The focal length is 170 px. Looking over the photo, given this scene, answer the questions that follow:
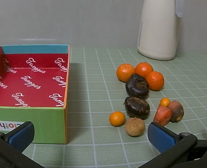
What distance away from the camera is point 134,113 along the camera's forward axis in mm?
246

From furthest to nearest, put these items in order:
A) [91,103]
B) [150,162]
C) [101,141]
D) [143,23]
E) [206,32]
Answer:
[206,32], [143,23], [91,103], [101,141], [150,162]

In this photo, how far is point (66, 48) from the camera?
0.371 metres

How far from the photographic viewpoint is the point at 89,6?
53.3cm

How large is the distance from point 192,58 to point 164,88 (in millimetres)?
286

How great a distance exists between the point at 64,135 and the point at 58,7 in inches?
18.37

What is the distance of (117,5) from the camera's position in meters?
0.539

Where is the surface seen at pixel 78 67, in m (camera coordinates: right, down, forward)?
(-0.059, -0.039, 0.411)

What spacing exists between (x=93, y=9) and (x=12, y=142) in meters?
0.529

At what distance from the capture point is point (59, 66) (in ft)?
1.281

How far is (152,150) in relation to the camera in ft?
0.676

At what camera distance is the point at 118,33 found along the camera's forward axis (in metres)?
0.585

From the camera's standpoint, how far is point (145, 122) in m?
0.253

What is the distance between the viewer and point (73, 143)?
206 millimetres

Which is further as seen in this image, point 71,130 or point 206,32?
point 206,32

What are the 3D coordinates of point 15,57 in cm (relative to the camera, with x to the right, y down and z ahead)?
(-20.1, -6.2, 36.0)

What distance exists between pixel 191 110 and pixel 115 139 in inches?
6.35

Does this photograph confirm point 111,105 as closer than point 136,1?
Yes

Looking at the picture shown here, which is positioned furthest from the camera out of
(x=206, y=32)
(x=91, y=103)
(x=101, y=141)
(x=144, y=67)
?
(x=206, y=32)

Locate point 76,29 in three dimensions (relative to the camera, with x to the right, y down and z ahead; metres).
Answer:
(-0.090, -0.185, 0.564)

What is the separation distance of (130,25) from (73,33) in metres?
0.200

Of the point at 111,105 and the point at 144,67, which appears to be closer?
the point at 111,105

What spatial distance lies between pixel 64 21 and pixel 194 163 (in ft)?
1.861
